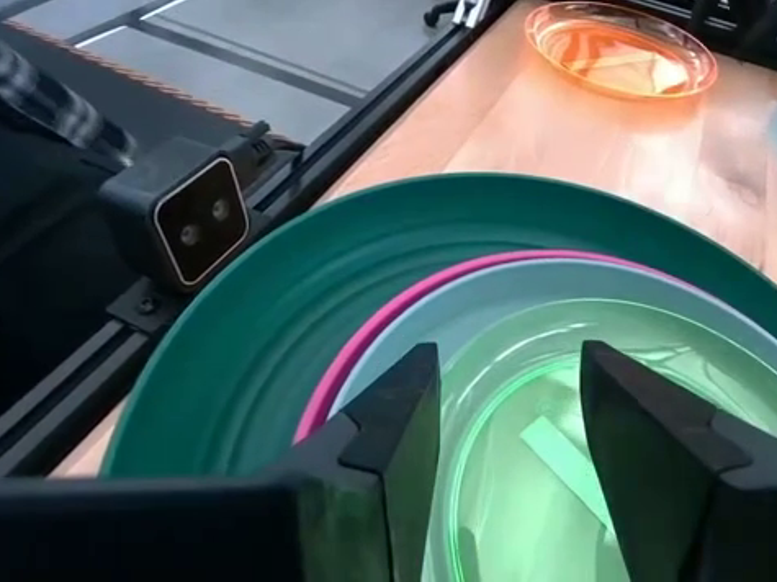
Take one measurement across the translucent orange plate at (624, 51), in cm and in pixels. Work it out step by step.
Real span ≈ 15.9 cm
Edges: (528, 20), (712, 82)
Apparent span = √((712 − 528)² + (82 − 20)²) = 194 px
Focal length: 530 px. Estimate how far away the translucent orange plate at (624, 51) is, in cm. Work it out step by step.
Depth = focal length × real span / apparent span = 530 × 15.9 / 194 = 43.4 cm
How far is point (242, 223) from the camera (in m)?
0.224
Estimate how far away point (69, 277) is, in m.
0.399
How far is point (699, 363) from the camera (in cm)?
18.4
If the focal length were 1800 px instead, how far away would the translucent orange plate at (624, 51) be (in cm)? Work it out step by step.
Depth = focal length × real span / apparent span = 1800 × 15.9 / 194 = 147.5 cm
